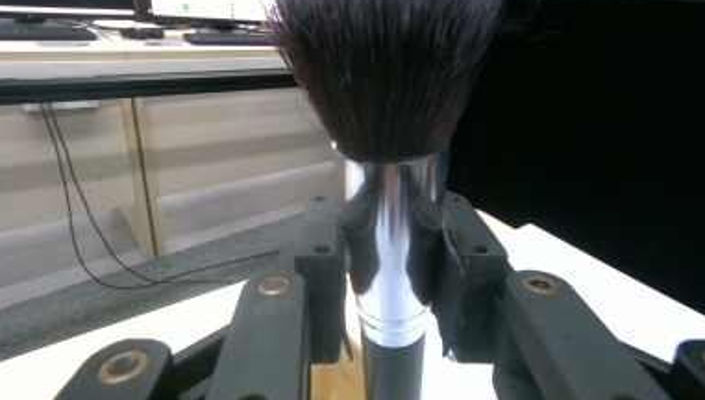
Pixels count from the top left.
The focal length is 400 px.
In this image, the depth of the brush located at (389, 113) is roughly 70 mm.
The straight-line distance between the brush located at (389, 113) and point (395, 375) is 67 mm.
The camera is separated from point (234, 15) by 1497 mm.
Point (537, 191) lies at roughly 1115 mm from the camera.
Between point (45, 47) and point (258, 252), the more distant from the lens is point (258, 252).
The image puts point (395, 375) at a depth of 102 mm.
